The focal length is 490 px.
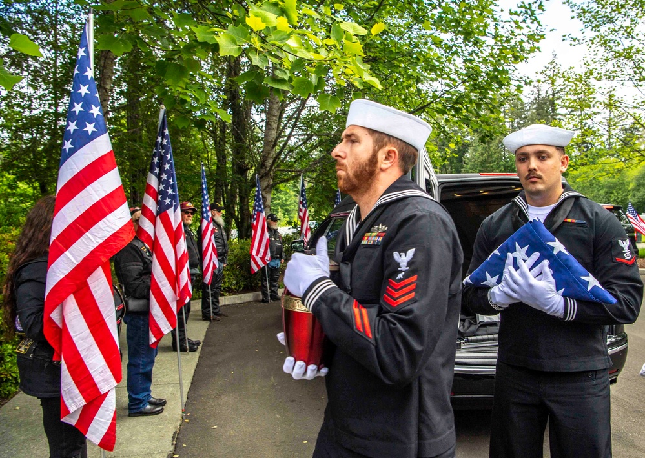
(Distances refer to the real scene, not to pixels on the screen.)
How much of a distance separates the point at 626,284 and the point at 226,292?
10.2 meters

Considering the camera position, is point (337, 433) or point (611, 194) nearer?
point (337, 433)

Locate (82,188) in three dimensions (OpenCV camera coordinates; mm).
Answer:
(-1493, -252, 3025)

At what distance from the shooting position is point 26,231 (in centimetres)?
308

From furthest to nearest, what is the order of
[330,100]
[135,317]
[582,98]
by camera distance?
[582,98]
[135,317]
[330,100]

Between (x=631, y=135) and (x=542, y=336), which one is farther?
(x=631, y=135)

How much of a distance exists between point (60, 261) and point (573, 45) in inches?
943

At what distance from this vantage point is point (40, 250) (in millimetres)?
3037

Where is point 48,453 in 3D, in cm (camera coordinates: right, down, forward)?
(-222, 182, 394)

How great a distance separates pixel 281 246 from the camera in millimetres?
11664

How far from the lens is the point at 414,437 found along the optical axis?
1607 mm

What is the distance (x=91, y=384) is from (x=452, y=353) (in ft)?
7.41

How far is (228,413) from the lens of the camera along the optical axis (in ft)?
16.1

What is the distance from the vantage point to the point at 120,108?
11.3 meters

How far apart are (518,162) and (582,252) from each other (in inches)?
24.1

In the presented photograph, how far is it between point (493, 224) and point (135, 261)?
3630 mm

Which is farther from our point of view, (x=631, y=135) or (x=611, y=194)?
(x=611, y=194)

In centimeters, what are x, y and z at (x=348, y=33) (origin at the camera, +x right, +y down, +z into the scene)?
(18, -140, 347)

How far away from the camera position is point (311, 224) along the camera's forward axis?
1847cm

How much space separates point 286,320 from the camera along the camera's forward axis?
1.75 m

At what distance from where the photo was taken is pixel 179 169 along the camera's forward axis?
14.5m

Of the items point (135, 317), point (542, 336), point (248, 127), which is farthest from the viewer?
point (248, 127)

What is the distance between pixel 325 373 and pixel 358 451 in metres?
0.29
